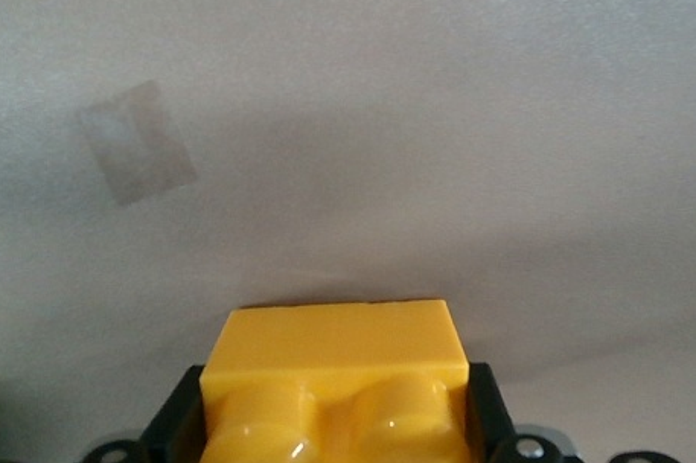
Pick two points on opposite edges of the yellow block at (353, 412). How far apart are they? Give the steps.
Physical size: about 6.0 cm
Endpoints: (206, 415), (463, 410)
Size in pixels = sqrt((463 - 206)^2 + (415 - 410)^2) = 257 px
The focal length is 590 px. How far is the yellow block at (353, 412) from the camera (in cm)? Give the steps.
Depth = focal length * physical size / size in pixels = 590 * 6.0 / 257 = 13.8 cm
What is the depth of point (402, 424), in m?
0.125
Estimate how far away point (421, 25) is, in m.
0.164
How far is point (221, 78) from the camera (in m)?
0.163
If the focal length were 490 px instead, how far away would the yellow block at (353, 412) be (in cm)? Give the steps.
Depth = focal length * physical size / size in pixels = 490 * 6.0 / 257 = 11.4 cm
